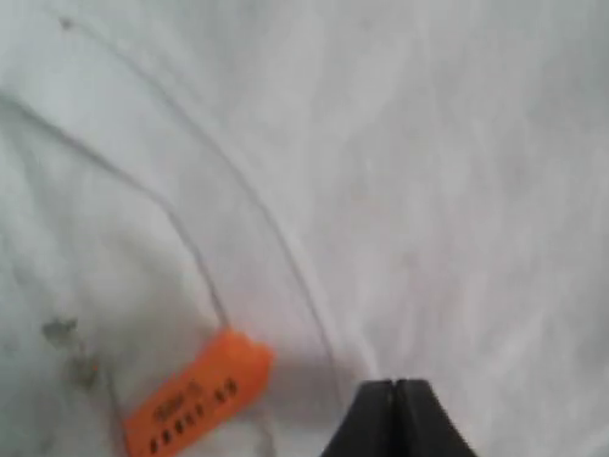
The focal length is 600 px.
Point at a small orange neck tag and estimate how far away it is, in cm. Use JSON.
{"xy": [225, 378], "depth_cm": 13.1}
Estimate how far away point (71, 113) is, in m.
0.122
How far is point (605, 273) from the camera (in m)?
0.121
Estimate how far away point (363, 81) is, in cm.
11.4
